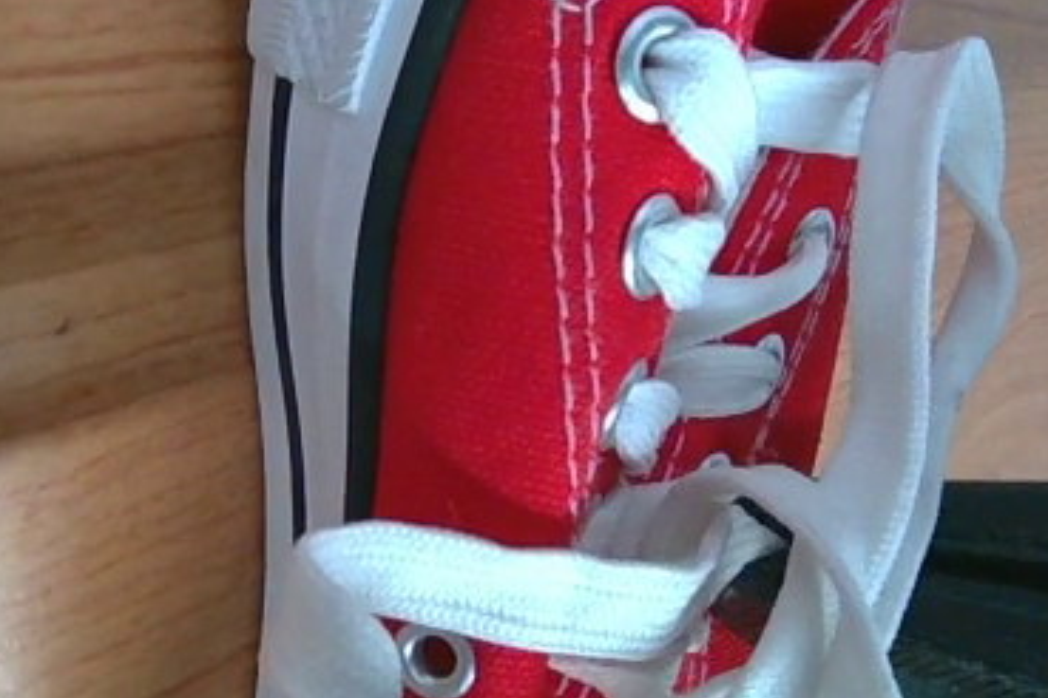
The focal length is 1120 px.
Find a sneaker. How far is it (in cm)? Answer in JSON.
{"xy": [592, 137], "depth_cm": 9.8}
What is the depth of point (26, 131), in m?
0.11
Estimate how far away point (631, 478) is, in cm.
11.4
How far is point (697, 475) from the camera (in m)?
0.12
